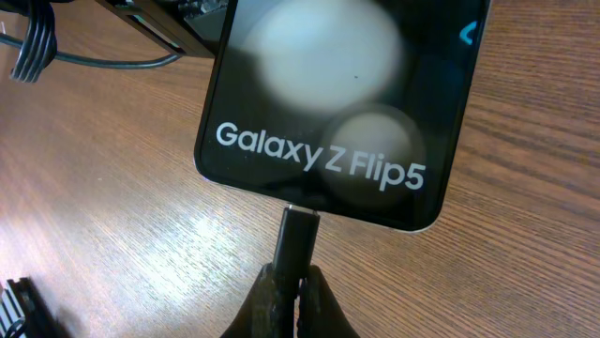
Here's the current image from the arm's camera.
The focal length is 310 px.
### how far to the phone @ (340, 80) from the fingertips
0.061 metres, roughly.

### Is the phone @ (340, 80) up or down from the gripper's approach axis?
Move the gripper up.

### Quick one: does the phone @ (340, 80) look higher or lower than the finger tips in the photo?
The phone @ (340, 80) is higher in the photo.

